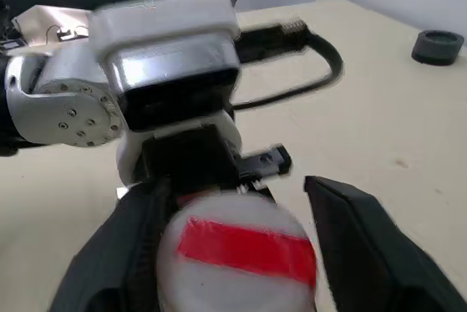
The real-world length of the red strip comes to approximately 3.3 cm.
